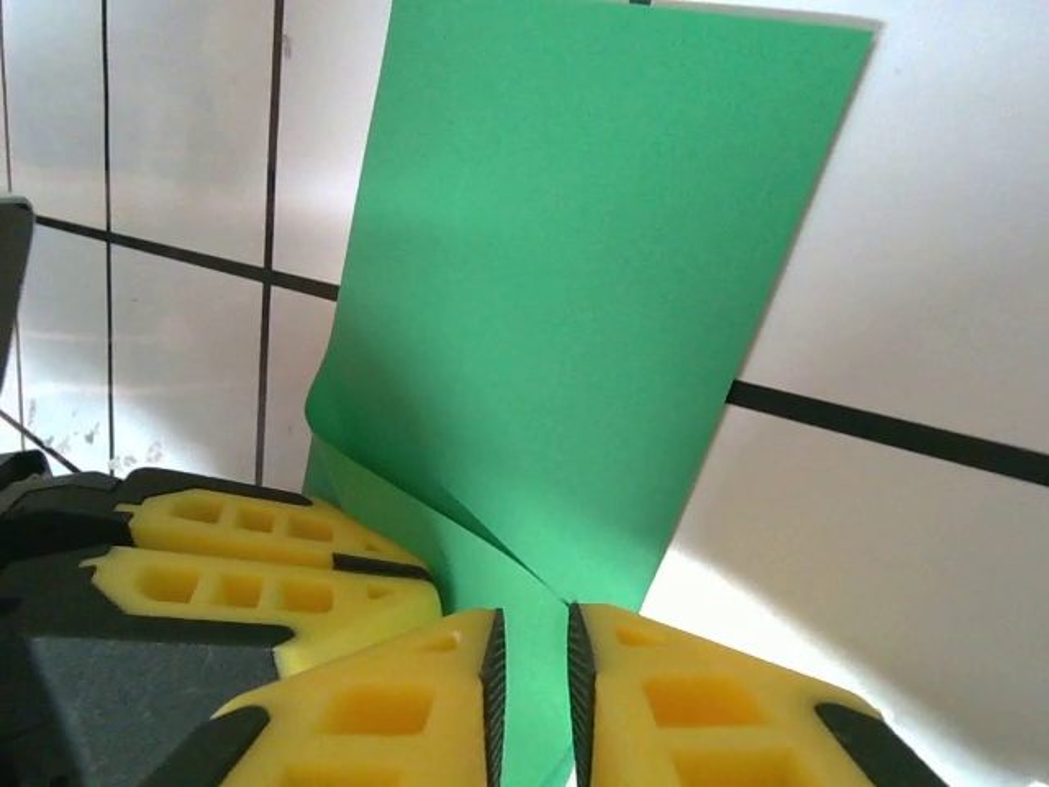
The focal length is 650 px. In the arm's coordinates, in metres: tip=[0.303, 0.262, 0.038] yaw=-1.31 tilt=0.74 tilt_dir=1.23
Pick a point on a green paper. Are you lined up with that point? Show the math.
Green paper: at (607, 279)
Going straight down, the gripper lands at: (628, 585)
Gap right in the image ≈ -0.002 m
Gap up in the image ≈ 0.053 m
Image right, in the arm's axes = (cos(yaw), sin(yaw)) = (cos(-1.31), sin(-1.31)) = (0.258, -0.966)
Image up, in the arm's axes = (-sin(yaw), cos(yaw)) = (0.966, 0.258)
Move = gap right × image right + gap up × image up = -0.002 × (0.258, -0.966) + 0.053 × (0.966, 0.258) = (0.051, 0.016) m
Target = tip + move = (0.303, 0.262) + (0.051, 0.016) = (0.354, 0.278) m
Length of the move = √(0.051² + 0.016²) = 0.053 m
Lined up (within 0.02 m)? 0.053 ≥ 0.02, so no
